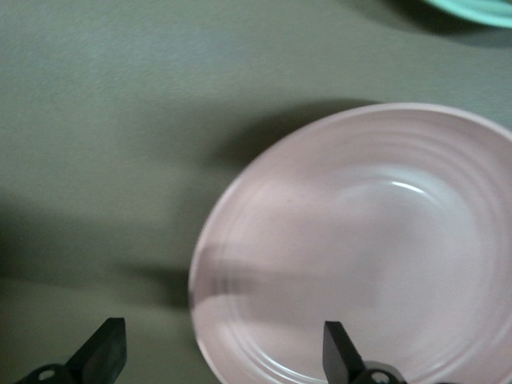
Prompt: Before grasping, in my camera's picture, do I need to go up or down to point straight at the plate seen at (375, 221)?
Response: up

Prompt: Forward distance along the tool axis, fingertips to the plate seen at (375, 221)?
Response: 0.028 meters

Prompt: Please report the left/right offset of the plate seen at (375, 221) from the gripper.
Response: right 0.082 meters

